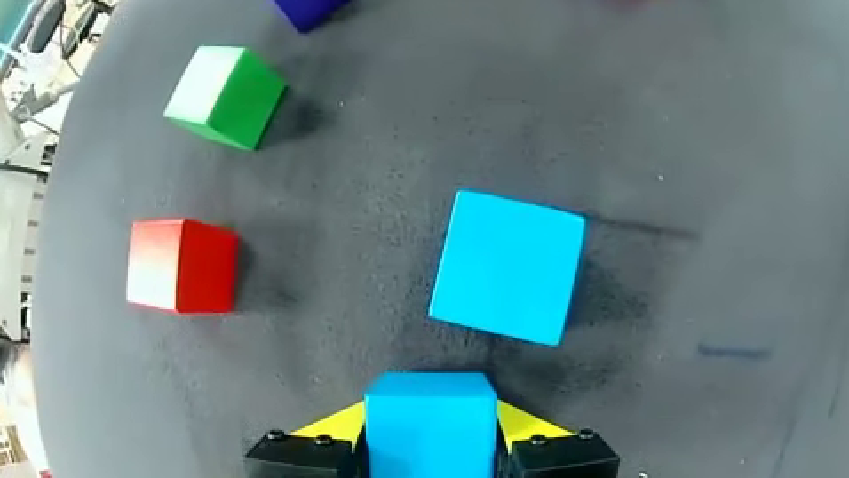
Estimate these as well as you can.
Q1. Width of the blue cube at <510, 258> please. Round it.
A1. 3 cm

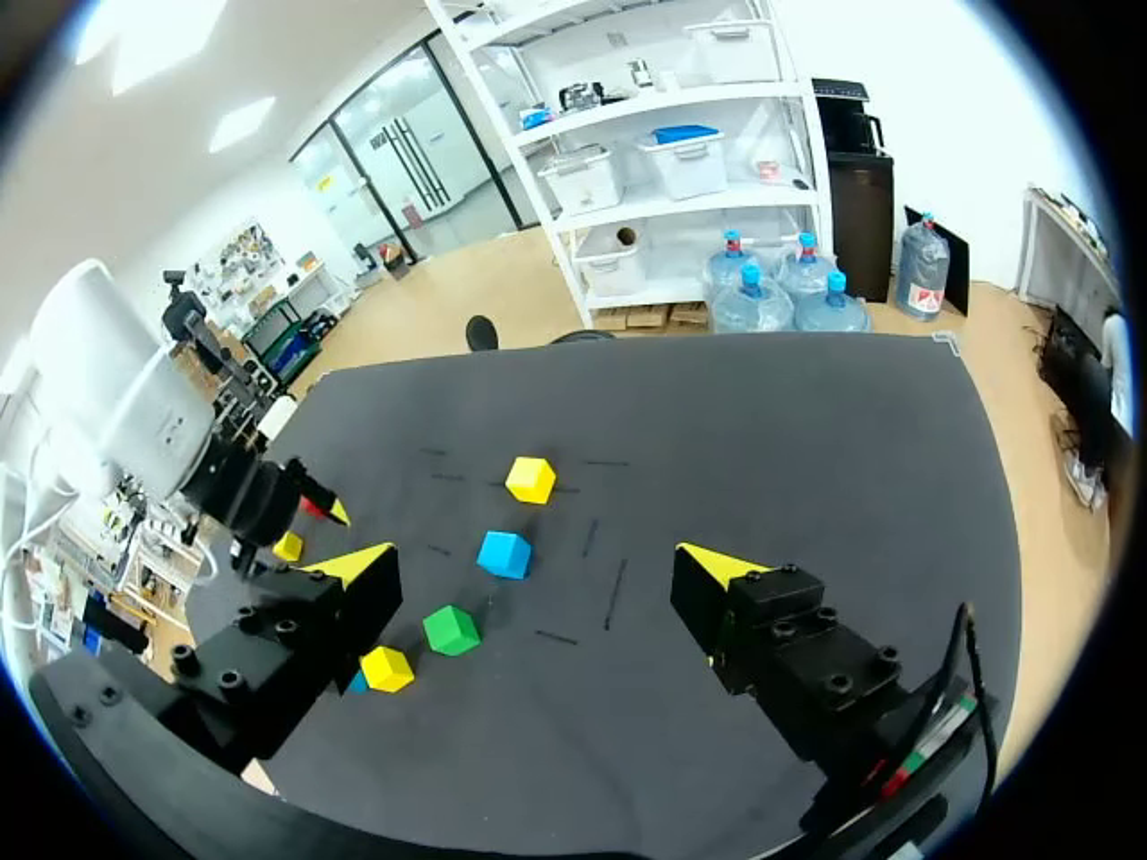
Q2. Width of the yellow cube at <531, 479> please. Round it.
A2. 4 cm

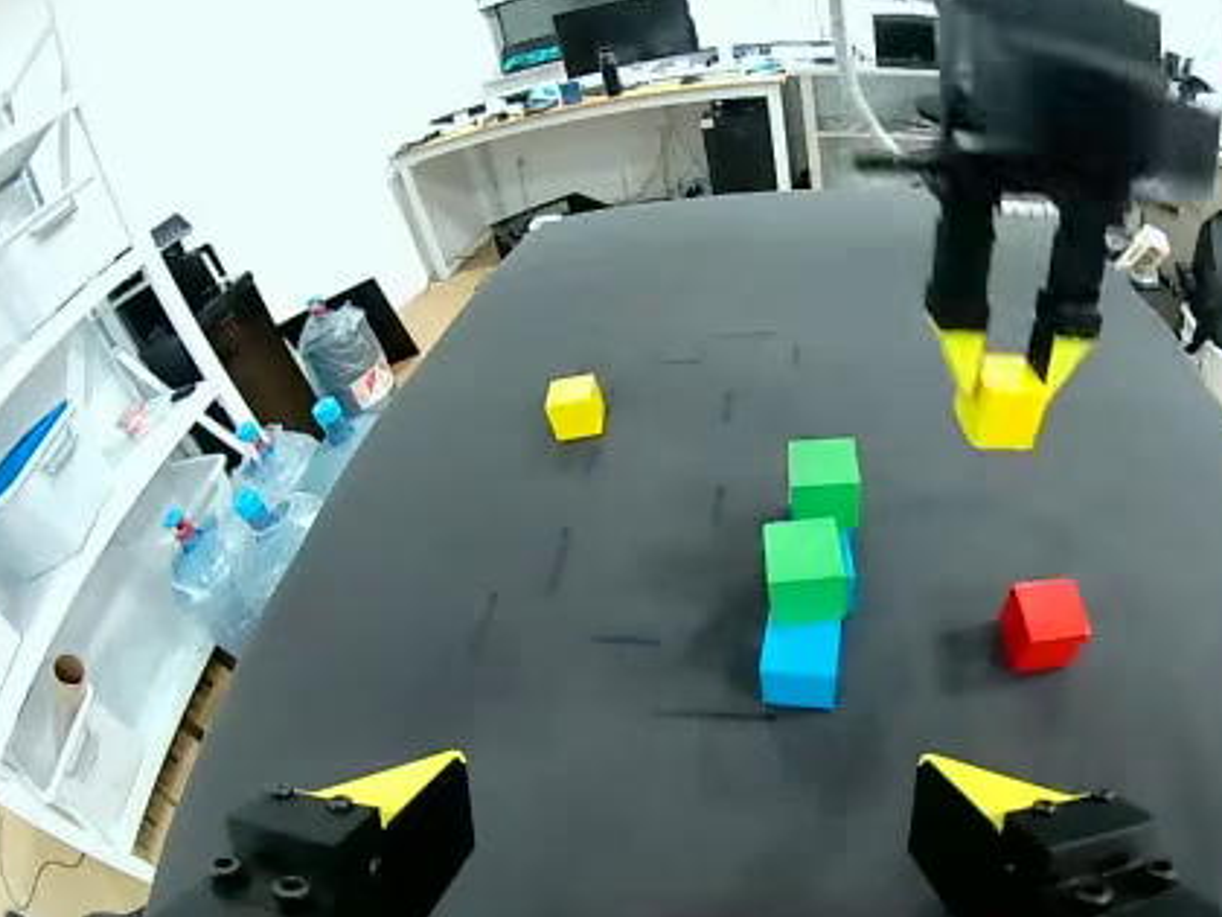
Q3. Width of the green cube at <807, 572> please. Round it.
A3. 3 cm

